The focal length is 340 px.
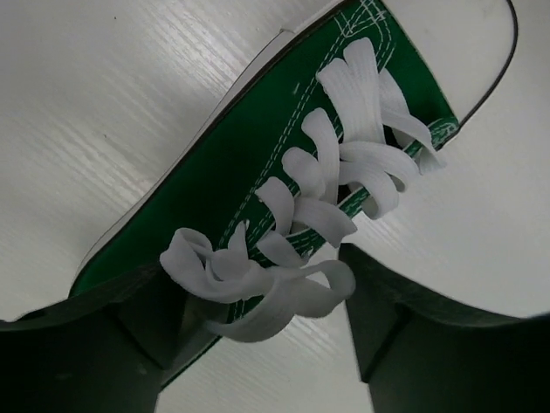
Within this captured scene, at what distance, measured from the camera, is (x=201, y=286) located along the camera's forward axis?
0.111 m

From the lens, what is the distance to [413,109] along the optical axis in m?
0.140

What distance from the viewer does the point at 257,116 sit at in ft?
0.470

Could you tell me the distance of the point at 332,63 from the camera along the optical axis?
0.403 feet

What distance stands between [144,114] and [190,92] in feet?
0.082

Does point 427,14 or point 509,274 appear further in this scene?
point 509,274

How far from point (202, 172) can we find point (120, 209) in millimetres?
61

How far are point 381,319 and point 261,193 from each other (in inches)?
2.49

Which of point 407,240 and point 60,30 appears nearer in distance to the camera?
point 60,30

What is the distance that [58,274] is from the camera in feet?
0.589

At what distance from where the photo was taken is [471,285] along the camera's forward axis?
0.741 feet

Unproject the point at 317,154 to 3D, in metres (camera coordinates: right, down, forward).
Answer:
(0.015, -0.019, 0.122)

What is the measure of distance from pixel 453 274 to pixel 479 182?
0.062 m

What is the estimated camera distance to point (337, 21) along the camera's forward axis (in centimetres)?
14.1

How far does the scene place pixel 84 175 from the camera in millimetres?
169

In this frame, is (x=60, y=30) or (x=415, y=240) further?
(x=415, y=240)

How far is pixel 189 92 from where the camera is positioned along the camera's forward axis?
6.57 inches

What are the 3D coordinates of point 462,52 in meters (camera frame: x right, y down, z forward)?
(0.097, -0.079, 0.175)

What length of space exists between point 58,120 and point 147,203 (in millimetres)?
61

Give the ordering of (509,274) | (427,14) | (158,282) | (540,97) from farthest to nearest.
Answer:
(509,274) → (540,97) → (427,14) → (158,282)

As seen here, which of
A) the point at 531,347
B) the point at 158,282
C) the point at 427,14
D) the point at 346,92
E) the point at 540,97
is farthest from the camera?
the point at 540,97

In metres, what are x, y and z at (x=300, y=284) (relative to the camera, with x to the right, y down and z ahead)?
(0.008, 0.025, 0.110)

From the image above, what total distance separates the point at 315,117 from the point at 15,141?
0.464ft
